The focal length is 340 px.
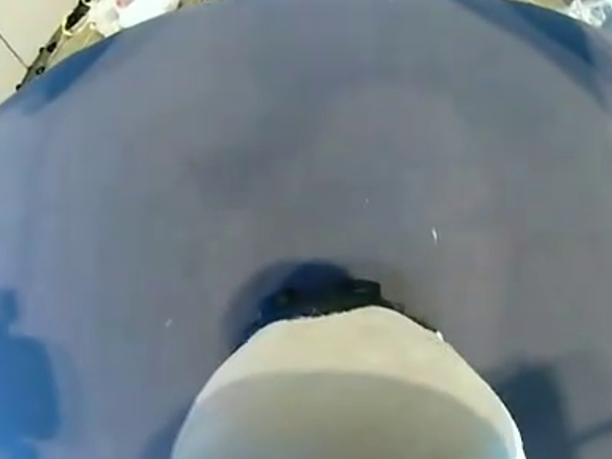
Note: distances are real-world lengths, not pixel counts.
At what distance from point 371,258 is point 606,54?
301 millimetres

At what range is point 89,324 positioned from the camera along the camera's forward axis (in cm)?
15.3

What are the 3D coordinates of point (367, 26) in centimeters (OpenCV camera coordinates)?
(3.4, -14.0, 19.7)

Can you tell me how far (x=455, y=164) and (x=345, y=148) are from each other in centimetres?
5.6

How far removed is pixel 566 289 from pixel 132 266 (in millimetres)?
224

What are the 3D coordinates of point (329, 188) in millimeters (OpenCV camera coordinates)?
(11, -20, 159)

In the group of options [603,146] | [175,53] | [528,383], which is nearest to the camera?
[528,383]

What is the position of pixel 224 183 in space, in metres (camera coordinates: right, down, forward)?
(-0.042, -0.024, 0.167)

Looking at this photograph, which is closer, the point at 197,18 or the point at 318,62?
the point at 318,62

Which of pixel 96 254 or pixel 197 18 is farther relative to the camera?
pixel 197 18

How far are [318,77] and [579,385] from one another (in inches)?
8.75

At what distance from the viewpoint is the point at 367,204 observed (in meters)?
0.15

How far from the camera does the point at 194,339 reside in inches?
5.69

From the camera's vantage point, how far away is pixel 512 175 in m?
0.15

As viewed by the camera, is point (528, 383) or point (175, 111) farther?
point (175, 111)

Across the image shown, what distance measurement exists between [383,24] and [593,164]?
0.546 feet

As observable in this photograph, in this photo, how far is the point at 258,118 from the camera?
0.583 ft

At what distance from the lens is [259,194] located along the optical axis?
16.3 centimetres

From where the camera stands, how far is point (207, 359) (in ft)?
0.46

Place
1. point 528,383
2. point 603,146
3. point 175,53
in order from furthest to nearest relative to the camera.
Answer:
point 175,53 > point 603,146 > point 528,383

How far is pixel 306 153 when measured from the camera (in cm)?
16.7

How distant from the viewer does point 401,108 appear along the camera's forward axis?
6.73 inches
